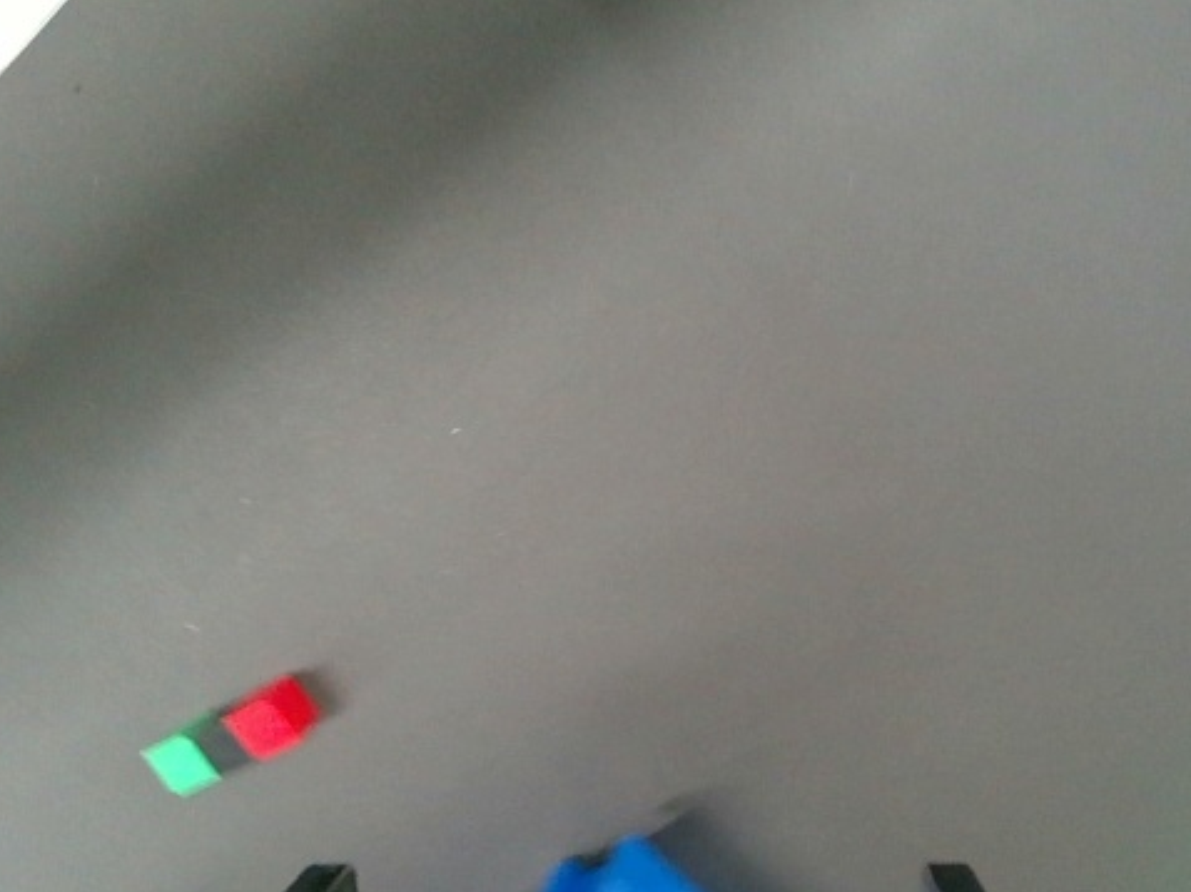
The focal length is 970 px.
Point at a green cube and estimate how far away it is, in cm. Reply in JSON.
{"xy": [175, 756], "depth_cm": 64.3}
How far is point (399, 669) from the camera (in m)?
0.64
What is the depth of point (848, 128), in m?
0.52
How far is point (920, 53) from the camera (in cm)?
50.4
